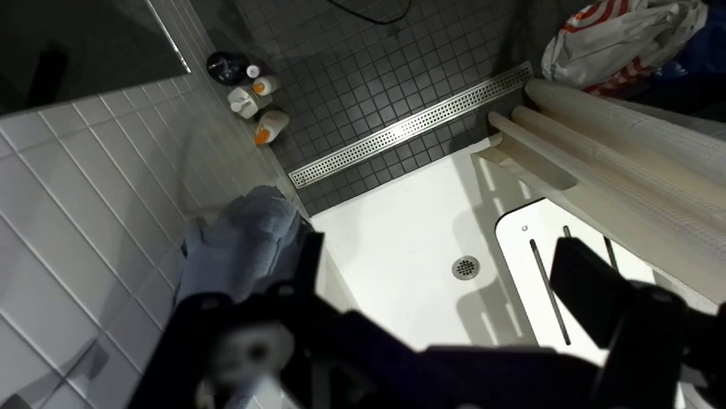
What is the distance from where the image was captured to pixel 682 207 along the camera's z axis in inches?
26.76

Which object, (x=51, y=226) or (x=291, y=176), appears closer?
(x=51, y=226)

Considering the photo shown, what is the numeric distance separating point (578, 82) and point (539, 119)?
0.231 meters

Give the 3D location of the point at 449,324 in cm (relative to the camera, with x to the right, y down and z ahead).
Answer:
(36.7, 51.4, 178.1)

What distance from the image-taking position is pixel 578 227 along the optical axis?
1082mm

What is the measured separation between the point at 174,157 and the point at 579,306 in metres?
0.771

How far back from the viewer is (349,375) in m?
0.085

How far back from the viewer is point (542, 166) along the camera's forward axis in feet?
3.668

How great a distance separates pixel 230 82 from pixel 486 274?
3.941 feet

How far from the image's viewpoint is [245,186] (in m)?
1.080

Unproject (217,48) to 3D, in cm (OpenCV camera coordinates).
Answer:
(-46.5, -49.6, 132.6)

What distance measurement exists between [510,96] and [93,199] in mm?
1265

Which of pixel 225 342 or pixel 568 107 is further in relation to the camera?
pixel 568 107

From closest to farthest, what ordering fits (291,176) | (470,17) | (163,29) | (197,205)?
(197,205) → (163,29) → (470,17) → (291,176)

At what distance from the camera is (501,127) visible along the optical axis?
1.337 m

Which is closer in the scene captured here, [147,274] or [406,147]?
[147,274]

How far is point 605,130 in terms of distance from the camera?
3.121 feet

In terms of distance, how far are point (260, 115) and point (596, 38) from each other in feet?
3.482

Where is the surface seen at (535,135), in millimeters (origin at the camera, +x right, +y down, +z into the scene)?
(504, -202, 1221)

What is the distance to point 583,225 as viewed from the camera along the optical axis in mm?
1081

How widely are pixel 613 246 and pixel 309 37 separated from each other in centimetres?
107.5

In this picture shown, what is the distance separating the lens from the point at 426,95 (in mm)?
1397

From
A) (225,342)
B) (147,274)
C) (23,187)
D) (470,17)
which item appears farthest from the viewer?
(470,17)
